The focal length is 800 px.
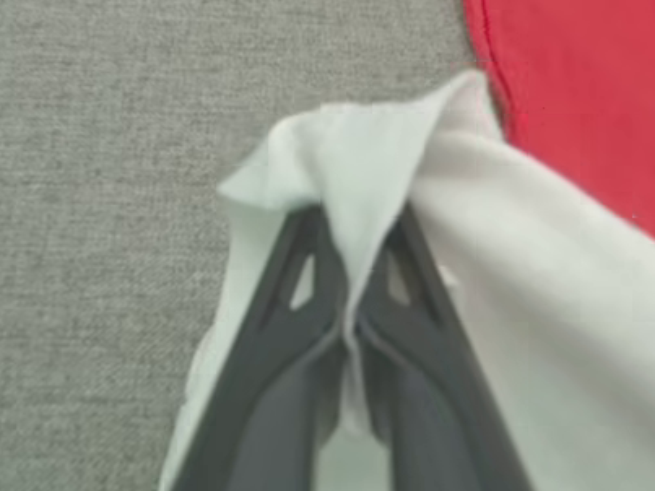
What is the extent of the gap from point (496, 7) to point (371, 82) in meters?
0.039

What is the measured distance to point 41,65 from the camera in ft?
0.570

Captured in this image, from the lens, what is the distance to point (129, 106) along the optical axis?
16.9 cm

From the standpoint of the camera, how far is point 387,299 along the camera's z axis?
0.082 m

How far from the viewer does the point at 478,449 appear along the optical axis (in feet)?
0.226

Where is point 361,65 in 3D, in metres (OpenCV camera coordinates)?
(0.008, -0.042, 0.181)

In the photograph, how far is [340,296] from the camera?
8.2 cm

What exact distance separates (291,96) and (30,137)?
5.6cm

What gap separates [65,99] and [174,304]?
56 millimetres

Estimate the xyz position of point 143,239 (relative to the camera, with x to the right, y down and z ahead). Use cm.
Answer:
(-3.5, -0.2, 15.1)

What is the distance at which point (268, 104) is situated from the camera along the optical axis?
0.171 metres

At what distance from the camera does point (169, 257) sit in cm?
15.0

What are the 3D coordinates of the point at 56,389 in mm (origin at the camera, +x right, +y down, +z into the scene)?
(-46, 24, 135)

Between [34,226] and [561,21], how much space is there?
0.129 metres

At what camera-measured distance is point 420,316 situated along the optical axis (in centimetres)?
8.0

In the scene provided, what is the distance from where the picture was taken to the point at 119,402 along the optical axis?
0.135 m
